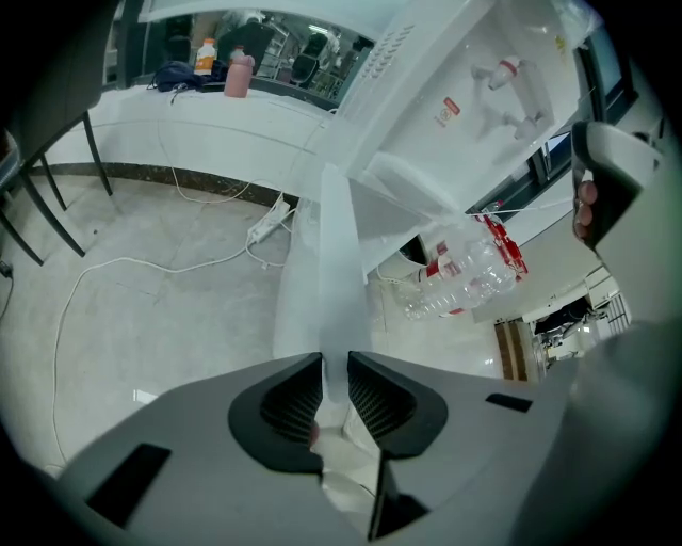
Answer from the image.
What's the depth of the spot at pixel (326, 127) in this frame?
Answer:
15.3 in
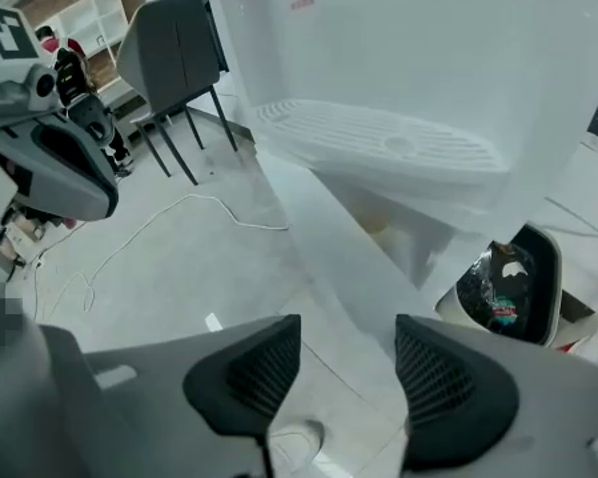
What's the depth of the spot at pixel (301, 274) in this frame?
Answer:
23.0 in
